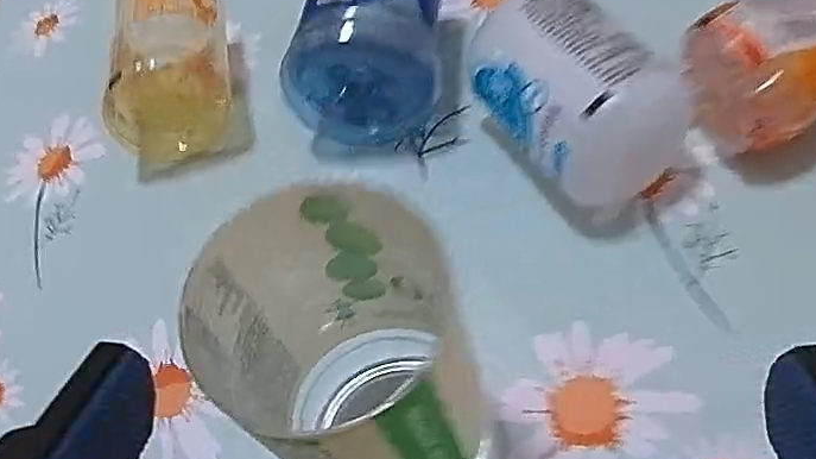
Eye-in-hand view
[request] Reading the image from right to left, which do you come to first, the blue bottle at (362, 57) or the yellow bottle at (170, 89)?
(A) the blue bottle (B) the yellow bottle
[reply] A
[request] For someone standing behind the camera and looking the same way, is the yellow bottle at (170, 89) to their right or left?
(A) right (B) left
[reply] B
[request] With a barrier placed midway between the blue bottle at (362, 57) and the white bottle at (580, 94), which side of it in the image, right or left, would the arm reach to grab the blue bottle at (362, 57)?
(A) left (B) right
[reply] A
